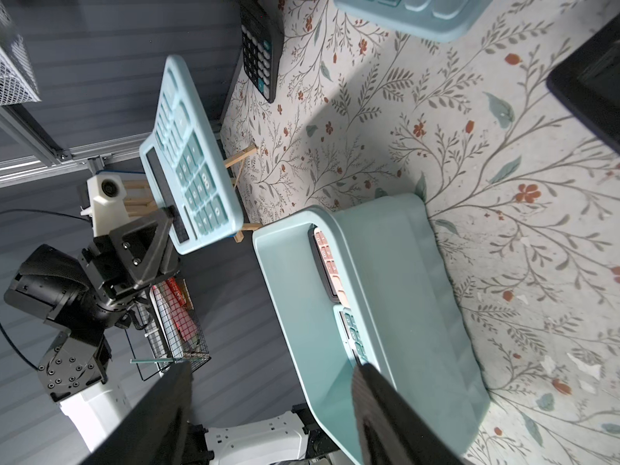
Q1. How much lateral travel brings the tool tip in line with the pale mint storage box seen at 396,302? (Unit: centimeters) Round it.
A1. right 11

Q2. how far forward along the gripper's axis is the pale mint storage box seen at 396,302 relative to the finger tips
(Unit: centimeters) Round it.
A2. 13

